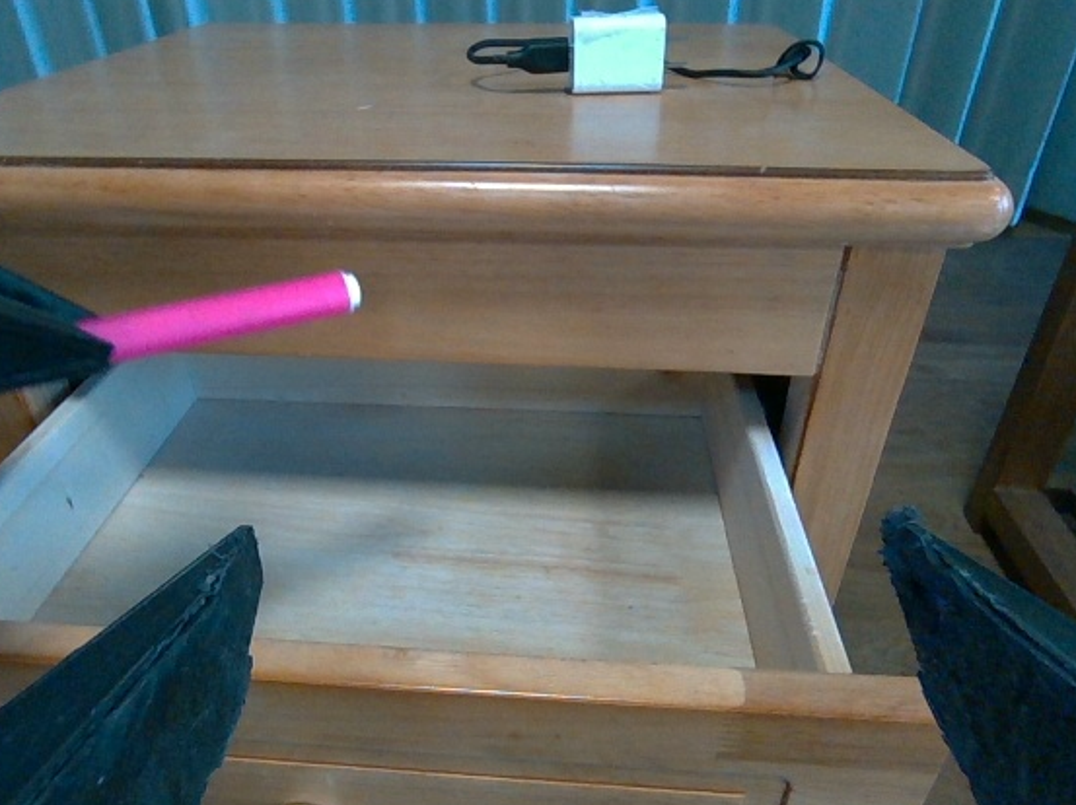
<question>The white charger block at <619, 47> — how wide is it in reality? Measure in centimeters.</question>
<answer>About 4.7 cm across.</answer>
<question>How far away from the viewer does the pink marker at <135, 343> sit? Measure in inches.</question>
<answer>Roughly 7.5 in from the viewpoint.</answer>
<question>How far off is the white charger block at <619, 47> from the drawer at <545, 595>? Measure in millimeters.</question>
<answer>About 275 mm.</answer>
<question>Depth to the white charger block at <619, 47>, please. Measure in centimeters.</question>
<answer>Somewhere near 38.4 cm.</answer>
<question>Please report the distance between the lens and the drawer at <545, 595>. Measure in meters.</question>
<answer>About 0.384 m.</answer>
